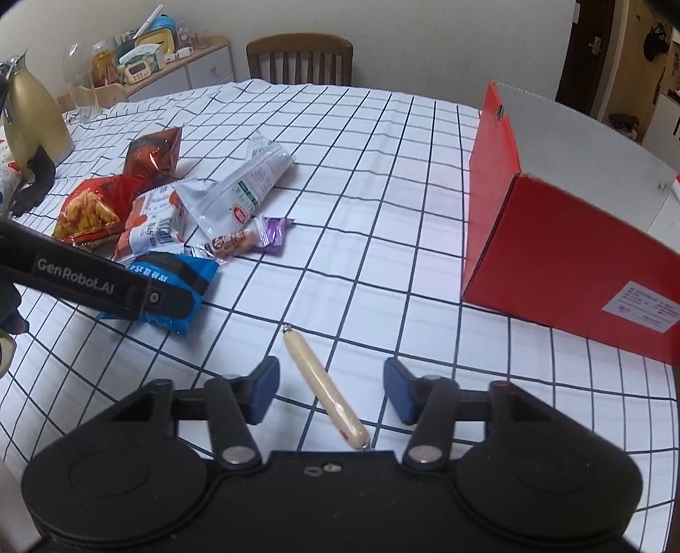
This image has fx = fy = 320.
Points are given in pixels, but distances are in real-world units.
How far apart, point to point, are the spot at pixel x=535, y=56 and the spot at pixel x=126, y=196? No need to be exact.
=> 116 centimeters
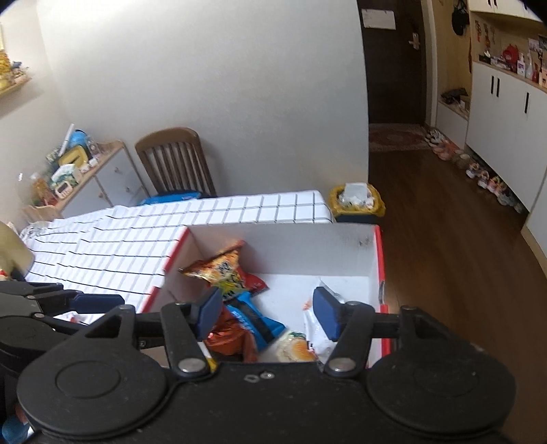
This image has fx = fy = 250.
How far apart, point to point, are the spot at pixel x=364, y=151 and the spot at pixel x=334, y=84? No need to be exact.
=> 34 centimeters
